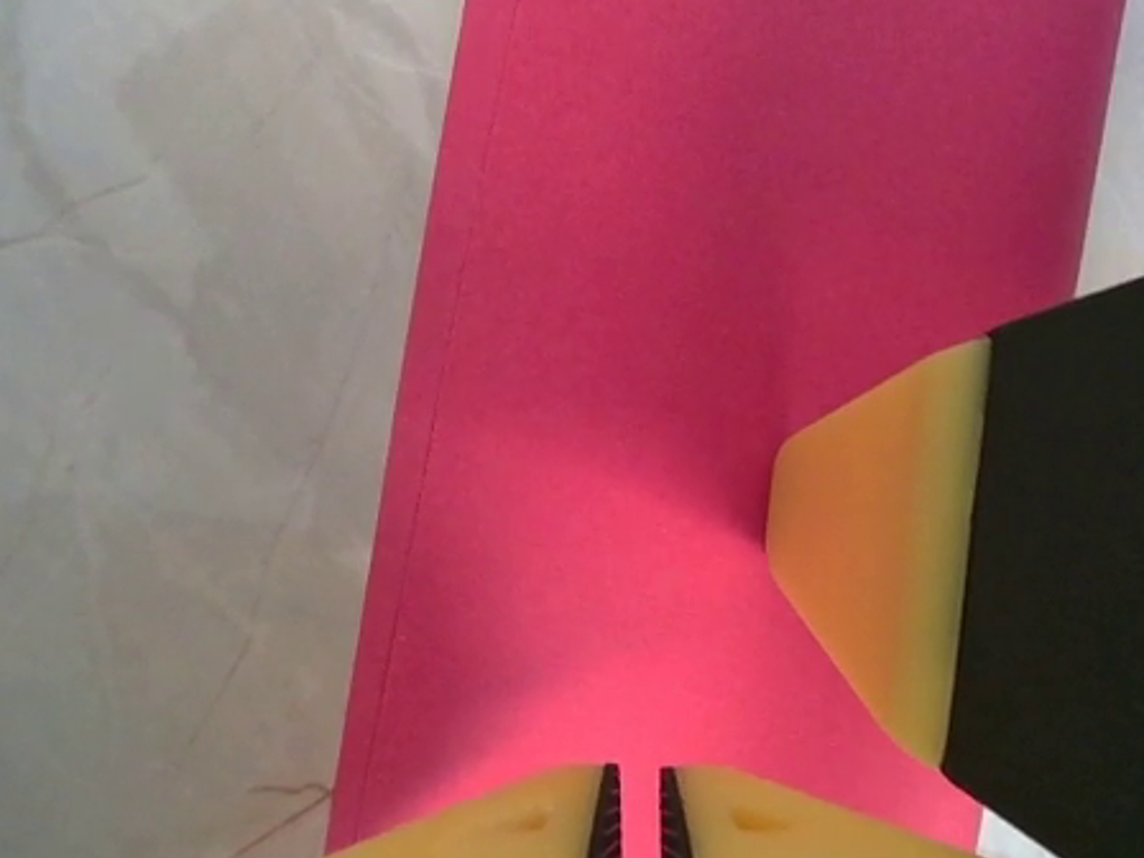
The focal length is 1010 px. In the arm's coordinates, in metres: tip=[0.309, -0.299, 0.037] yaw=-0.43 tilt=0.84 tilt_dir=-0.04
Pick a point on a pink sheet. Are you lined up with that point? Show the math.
Pink sheet: at (785, 72)
Going straight down, the gripper lands at: (516, 750)
Error right in the picture ≈ 0.040 m
Error up in the picture ≈ 0.072 m
Picture right, in the arm's axes = (cos(yaw), sin(yaw)) = (cos(-0.43), sin(-0.43)) = (0.909, -0.417)
Picture up, in the arm's axes = (-sin(yaw), cos(yaw)) = (0.417, 0.909)
Move = error right × picture right + error up × picture up = 0.040 × (0.909, -0.417) + 0.072 × (0.417, 0.909) = (0.066, 0.049) m
New position = tip + move = (0.309, -0.299) + (0.066, 0.049) = (0.375, -0.250) m
Distance to move = √(0.066² + 0.049²) = 0.082 m
Lined up (within 0.02 m)? 0.082 ≥ 0.02, so no
